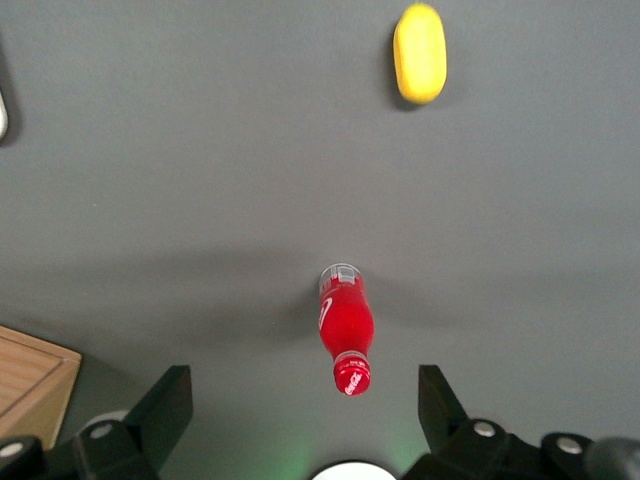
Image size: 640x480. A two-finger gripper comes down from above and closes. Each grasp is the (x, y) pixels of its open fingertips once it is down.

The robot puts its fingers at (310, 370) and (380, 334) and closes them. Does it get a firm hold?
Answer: Yes

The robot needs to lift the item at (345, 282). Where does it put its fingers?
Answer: [[317, 352], [377, 340]]

